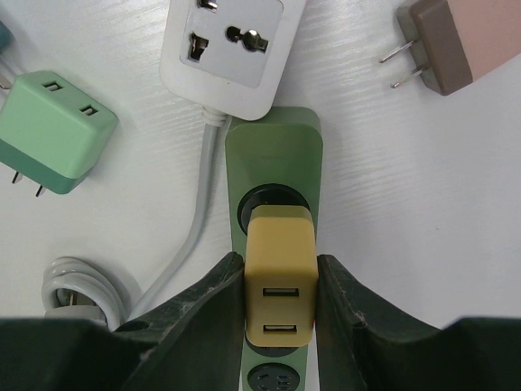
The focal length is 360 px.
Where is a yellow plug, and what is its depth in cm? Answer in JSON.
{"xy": [282, 273], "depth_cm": 12.0}
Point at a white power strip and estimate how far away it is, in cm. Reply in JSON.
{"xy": [226, 47], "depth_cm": 13.8}
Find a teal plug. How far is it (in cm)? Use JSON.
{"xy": [55, 128], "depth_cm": 16.0}
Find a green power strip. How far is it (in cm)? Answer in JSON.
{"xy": [275, 151], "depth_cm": 16.1}
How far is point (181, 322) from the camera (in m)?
0.071
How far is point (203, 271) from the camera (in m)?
0.232
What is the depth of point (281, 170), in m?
0.166
